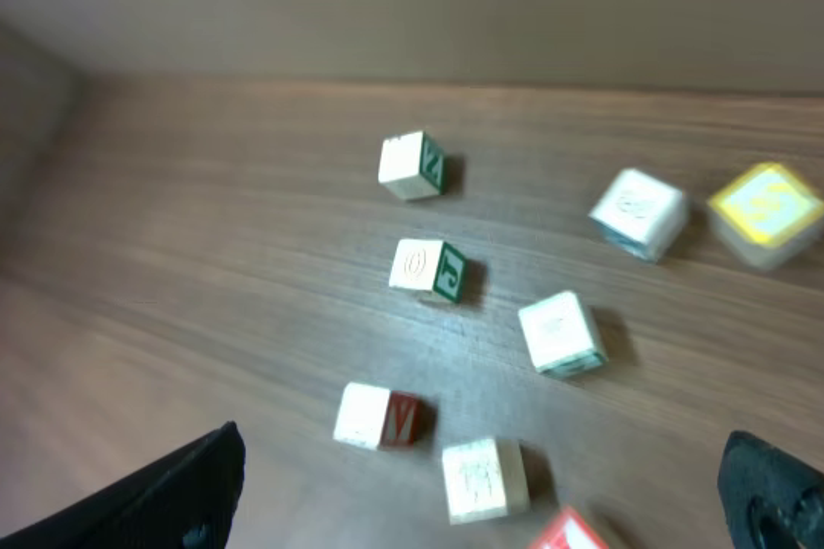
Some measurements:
A graduated filter darkens the photo progressively toward its bottom edge. Which of the pale block at (566, 349) or the wooden cube at (641, 212) gets darkened more?

The pale block.

If you had to nudge the wooden cube at (641, 212) out of the gripper's reach, which direction, right or left, in the camera frame would you nudge it?

Right.

Does a band rising from the image's bottom edge touch the pale block at (566, 349) before it touches the wooden cube at (641, 212)?

Yes.

